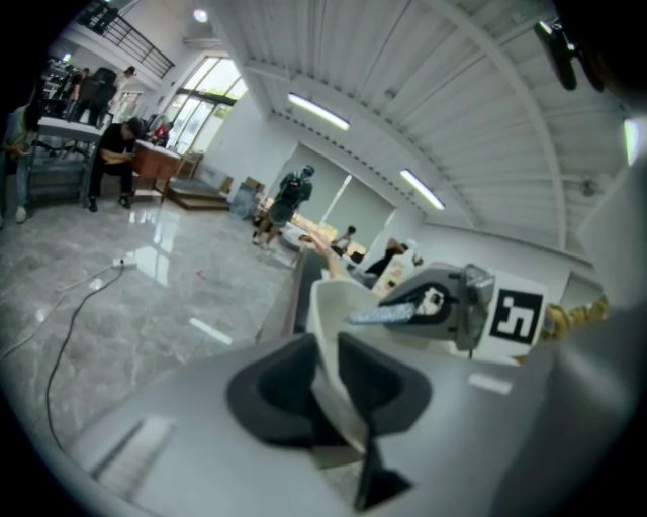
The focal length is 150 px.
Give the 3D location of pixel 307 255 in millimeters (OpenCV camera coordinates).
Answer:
(-75, -9, 676)

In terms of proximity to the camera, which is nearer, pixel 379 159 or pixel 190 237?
pixel 190 237

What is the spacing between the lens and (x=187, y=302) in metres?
0.82

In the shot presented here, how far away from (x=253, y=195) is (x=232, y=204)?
566 millimetres

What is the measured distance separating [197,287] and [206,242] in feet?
2.80

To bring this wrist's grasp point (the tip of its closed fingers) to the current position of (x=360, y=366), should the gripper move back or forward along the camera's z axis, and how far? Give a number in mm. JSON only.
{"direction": "back", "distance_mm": 38}

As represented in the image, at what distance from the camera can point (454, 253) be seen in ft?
9.73

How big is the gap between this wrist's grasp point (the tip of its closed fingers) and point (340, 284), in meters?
0.14

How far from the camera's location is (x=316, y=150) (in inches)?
135.92

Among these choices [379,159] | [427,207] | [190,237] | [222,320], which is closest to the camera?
[222,320]

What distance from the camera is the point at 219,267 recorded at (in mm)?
1384

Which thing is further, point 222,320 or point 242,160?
point 242,160

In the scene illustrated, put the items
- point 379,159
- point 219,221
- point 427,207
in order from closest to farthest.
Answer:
point 219,221
point 379,159
point 427,207

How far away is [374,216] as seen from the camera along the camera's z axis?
13.254 feet

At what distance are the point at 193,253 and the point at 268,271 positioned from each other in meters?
0.90

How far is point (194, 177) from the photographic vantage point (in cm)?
311.4

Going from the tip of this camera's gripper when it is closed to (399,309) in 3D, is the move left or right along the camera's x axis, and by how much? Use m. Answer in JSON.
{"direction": "right", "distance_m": 0.090}

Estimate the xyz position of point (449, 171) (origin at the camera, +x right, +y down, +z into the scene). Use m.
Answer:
(2.163, -1.512, 1.988)

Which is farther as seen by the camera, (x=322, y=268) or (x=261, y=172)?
(x=261, y=172)

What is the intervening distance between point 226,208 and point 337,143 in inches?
124.87

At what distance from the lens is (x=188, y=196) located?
2064 mm

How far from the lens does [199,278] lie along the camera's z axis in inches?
42.71

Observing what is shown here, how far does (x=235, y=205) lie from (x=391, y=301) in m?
3.91

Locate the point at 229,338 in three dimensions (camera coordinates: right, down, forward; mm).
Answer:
(-608, 521, 822)

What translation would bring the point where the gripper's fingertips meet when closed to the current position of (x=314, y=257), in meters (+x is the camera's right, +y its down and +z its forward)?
(-0.053, -0.054, 0.603)

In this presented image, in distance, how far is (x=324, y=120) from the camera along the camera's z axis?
103.46 inches

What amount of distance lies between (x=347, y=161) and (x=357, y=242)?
2244mm
